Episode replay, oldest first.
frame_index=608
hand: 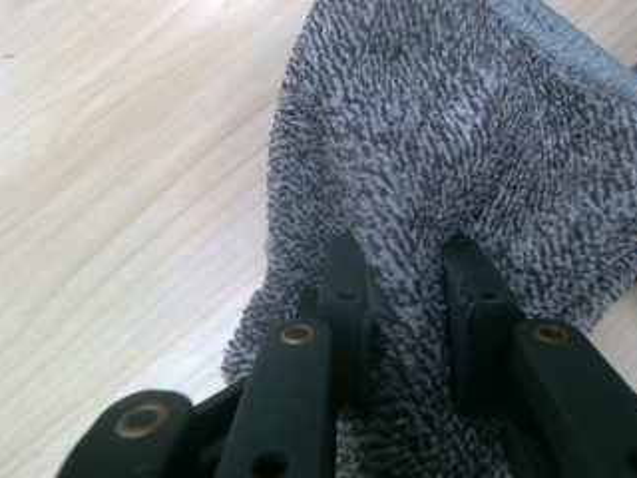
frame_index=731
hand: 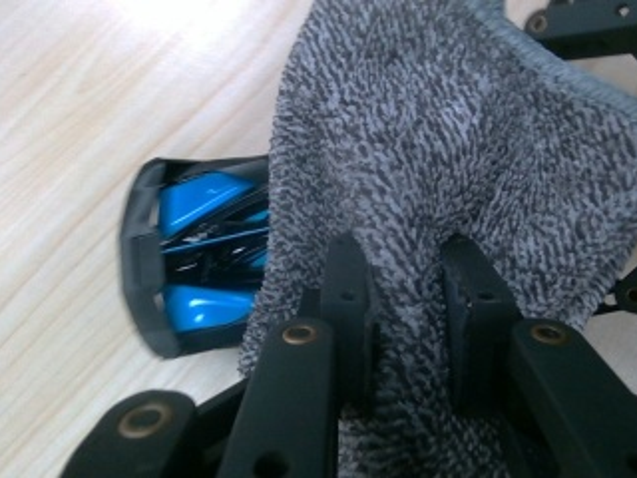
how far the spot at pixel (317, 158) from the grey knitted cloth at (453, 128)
Approximately 3.4 centimeters
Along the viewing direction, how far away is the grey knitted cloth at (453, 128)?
Approximately 9.4 centimeters
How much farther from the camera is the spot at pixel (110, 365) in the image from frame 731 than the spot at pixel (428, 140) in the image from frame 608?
8.8 centimeters
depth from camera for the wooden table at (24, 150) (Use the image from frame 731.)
Approximately 20.3 centimeters
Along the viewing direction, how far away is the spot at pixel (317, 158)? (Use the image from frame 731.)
Approximately 10.9 centimeters
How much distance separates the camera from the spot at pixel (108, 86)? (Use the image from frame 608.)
Approximately 18.8 centimeters
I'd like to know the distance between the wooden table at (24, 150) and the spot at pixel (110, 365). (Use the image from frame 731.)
Approximately 10.6 centimeters
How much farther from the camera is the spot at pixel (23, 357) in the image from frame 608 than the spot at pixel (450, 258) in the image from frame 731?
8.4 centimeters
